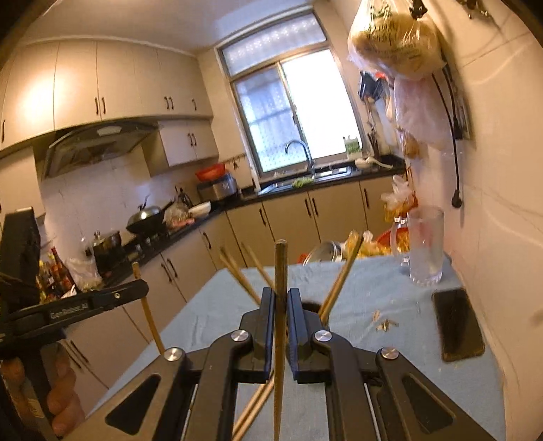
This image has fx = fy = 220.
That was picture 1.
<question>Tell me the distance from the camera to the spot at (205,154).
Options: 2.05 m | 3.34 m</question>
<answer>2.05 m</answer>
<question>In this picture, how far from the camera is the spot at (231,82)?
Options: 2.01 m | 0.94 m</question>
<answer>2.01 m</answer>
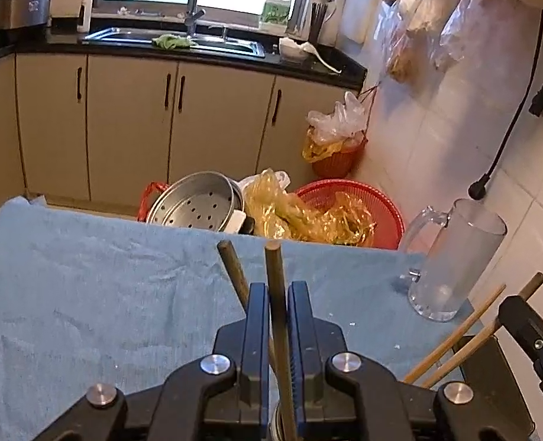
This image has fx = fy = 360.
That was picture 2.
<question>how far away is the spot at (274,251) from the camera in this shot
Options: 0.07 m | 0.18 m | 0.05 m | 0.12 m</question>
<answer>0.12 m</answer>
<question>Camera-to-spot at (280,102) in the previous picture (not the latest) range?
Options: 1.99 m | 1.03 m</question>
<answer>1.99 m</answer>
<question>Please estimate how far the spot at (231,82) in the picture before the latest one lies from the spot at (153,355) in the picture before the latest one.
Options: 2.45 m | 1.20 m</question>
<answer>2.45 m</answer>
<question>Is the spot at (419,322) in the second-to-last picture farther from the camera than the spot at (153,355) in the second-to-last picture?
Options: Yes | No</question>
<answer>No</answer>
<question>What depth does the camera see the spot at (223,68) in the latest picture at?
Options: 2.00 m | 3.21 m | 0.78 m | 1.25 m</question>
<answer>1.25 m</answer>
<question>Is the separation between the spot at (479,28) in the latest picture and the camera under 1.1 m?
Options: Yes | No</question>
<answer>Yes</answer>
